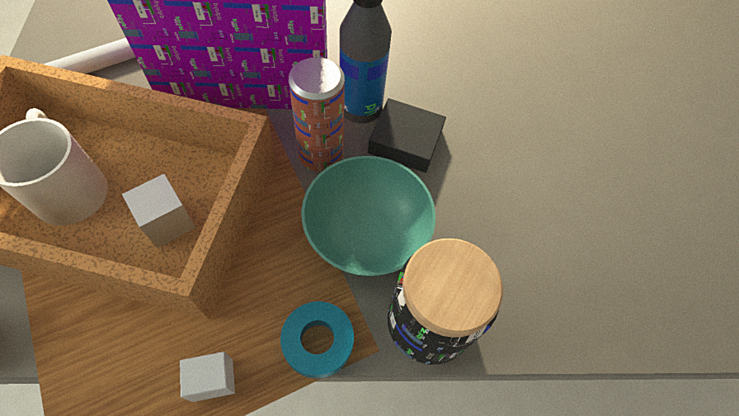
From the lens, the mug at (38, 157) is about 506 mm away.
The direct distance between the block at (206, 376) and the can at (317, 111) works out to 258 mm.
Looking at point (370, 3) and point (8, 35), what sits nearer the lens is point (370, 3).
